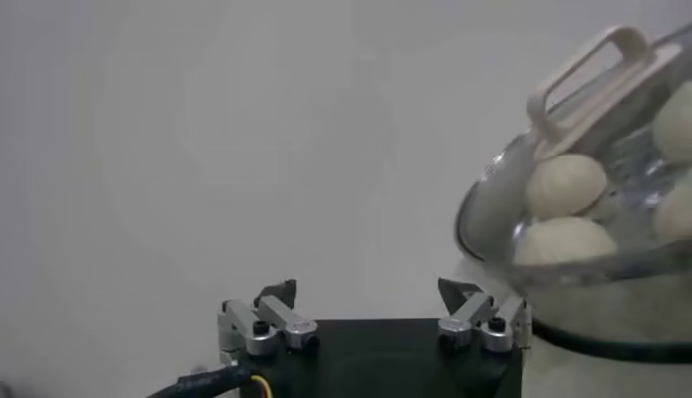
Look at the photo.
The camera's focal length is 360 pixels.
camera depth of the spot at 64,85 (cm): 59.6
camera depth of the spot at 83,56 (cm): 59.0
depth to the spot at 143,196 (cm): 63.8
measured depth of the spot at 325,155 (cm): 62.4
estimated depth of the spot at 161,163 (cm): 62.5
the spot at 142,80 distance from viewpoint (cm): 60.0
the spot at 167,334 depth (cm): 68.0
